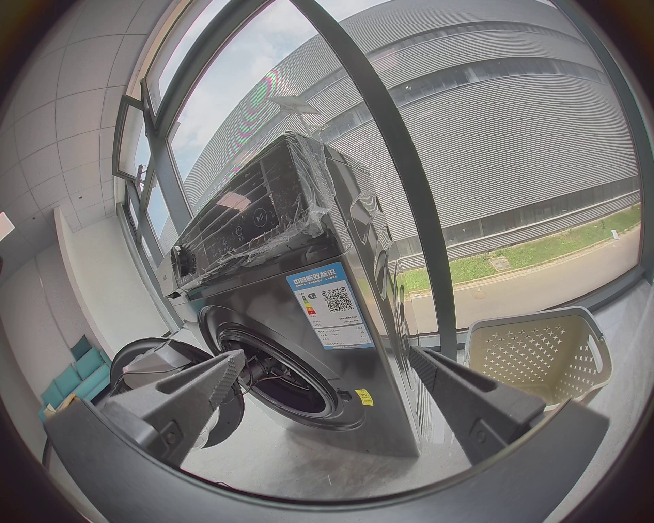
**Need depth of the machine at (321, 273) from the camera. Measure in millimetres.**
approximately 173 mm

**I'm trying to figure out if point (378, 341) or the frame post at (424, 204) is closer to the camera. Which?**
point (378, 341)

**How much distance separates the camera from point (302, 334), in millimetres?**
approximately 225 mm

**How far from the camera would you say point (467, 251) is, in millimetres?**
approximately 594 mm

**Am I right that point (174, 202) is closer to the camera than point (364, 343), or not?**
nope

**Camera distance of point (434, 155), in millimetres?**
approximately 513 mm

